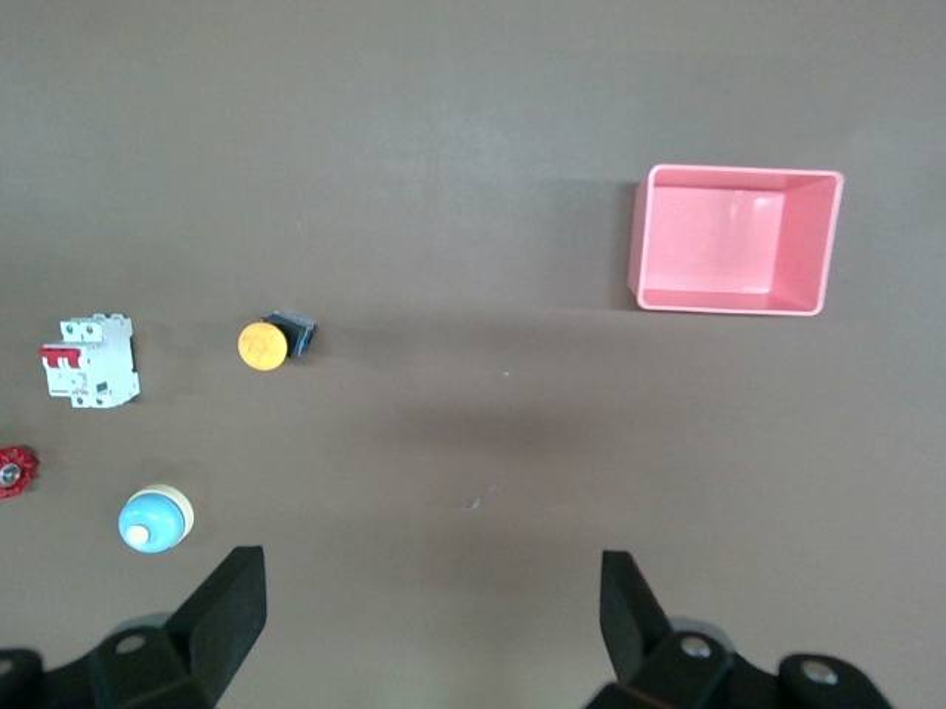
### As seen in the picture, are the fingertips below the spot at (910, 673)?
No.

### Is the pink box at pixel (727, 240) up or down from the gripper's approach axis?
Up.

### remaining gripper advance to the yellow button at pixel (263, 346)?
29.9cm.

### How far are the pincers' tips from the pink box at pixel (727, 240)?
44.1cm.

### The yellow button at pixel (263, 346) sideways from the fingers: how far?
Left 15.6cm.

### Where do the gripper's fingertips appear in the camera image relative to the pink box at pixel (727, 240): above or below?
Below.

